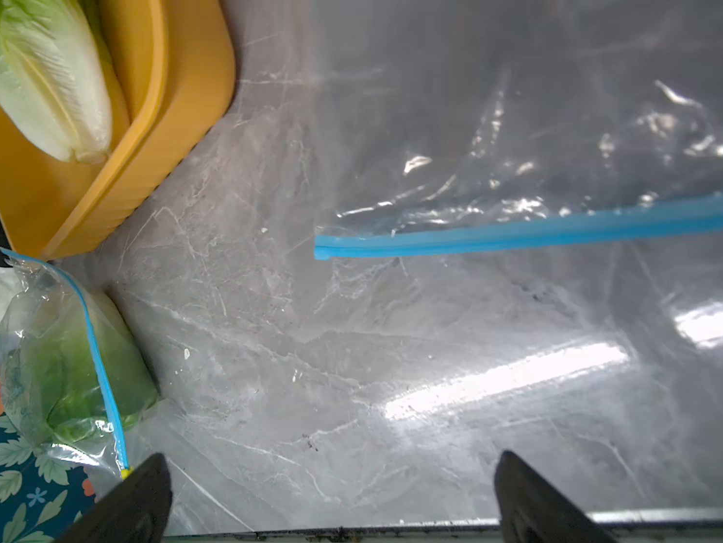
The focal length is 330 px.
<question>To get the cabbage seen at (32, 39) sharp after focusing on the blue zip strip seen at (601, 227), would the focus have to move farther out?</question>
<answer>Yes.</answer>
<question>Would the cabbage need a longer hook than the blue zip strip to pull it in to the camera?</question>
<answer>Yes.</answer>
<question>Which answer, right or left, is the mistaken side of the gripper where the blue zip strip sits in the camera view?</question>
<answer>Left.</answer>
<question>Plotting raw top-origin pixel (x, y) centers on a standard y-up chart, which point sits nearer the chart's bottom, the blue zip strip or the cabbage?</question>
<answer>The cabbage.</answer>
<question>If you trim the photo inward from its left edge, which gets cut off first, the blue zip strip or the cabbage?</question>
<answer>The cabbage.</answer>
